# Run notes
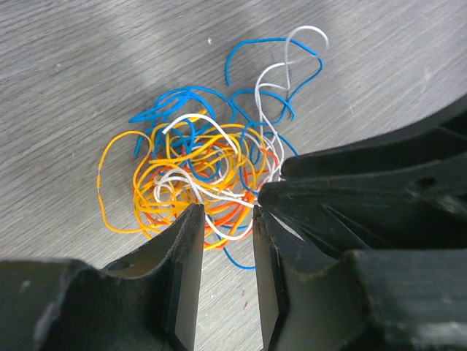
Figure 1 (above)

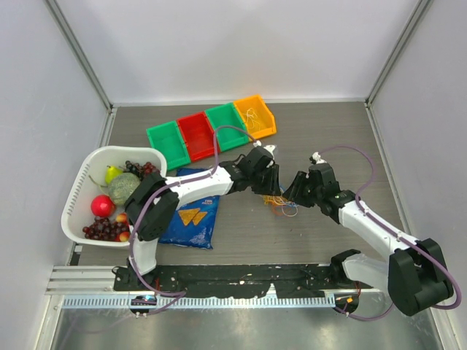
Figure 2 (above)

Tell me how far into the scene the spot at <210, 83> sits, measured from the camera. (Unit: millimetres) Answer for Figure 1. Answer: about 199 millimetres
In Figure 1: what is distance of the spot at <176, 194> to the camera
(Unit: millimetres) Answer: about 173 millimetres
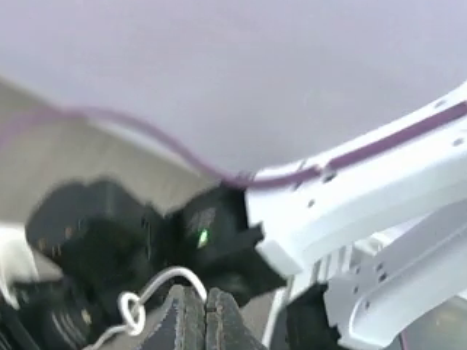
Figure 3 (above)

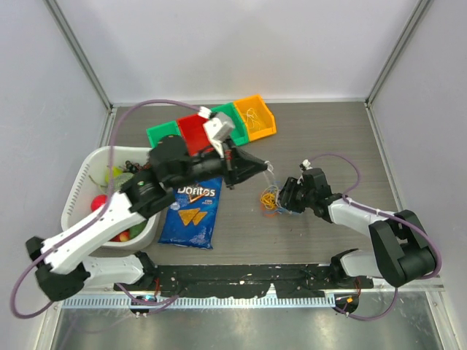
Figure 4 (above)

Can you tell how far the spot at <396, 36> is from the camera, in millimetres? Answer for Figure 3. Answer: about 665 millimetres
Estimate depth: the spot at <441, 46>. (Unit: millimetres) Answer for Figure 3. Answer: about 659 millimetres
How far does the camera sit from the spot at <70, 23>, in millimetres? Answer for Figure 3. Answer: about 750 millimetres
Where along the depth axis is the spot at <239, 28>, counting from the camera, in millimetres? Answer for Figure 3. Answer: about 700 millimetres
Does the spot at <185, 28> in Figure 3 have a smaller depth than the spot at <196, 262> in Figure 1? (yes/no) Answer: no
